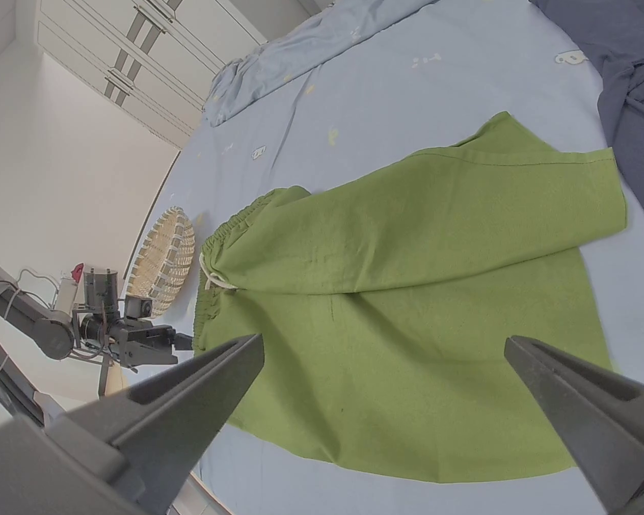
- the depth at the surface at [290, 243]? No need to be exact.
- 0.28 meters
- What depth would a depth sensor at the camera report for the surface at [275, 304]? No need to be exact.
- 0.33 meters
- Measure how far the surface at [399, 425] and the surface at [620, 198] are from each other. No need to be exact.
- 0.25 meters
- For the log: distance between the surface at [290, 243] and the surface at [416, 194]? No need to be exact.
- 0.14 meters
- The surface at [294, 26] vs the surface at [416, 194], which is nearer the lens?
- The surface at [416, 194]
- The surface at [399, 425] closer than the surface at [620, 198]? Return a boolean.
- False
